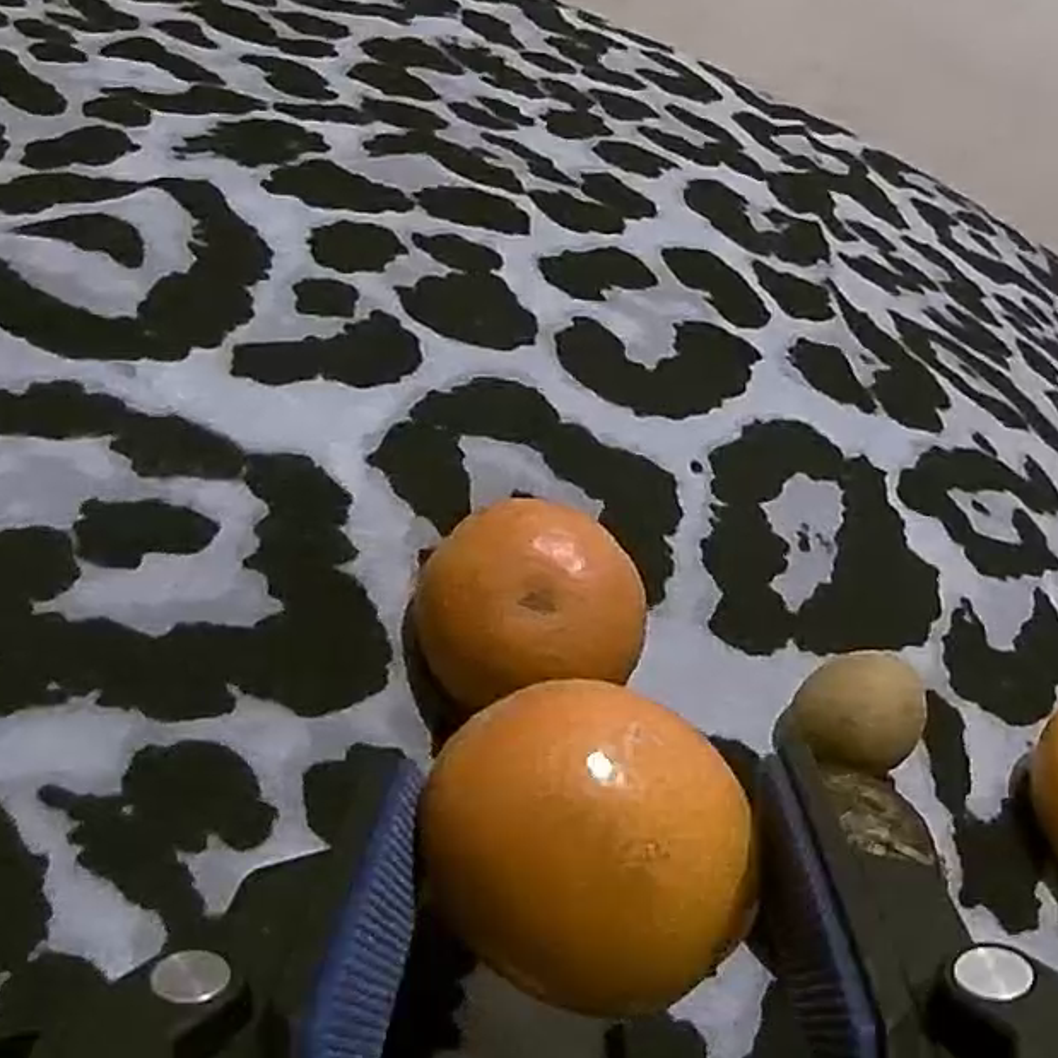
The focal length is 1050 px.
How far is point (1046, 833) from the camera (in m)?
0.212
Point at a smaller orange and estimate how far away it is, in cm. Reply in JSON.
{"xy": [530, 593], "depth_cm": 16.8}
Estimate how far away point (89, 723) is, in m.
0.148
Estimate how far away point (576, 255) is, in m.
0.289
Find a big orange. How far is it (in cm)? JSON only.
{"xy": [590, 841], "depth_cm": 10.4}
